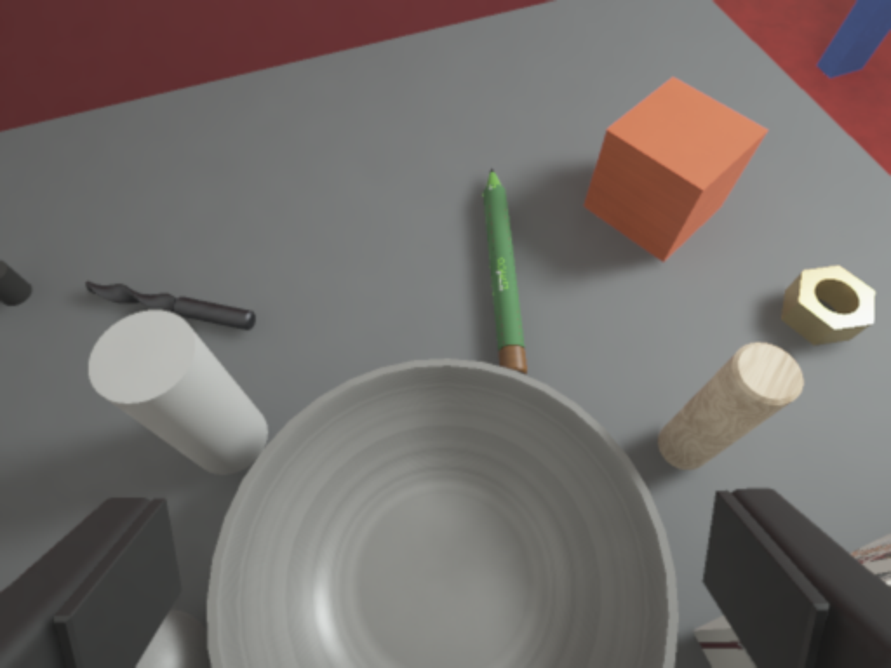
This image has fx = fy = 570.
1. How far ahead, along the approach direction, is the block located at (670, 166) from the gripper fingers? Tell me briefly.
17.9 centimeters forward.
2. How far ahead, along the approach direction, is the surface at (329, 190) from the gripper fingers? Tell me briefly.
24.6 centimeters forward.
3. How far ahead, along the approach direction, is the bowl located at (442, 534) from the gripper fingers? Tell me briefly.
10.8 centimeters forward.
